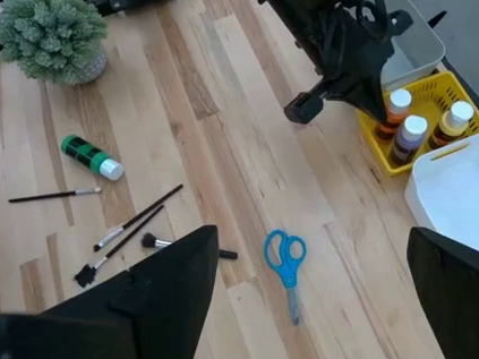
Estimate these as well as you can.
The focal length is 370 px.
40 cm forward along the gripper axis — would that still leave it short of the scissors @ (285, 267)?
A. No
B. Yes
A. No
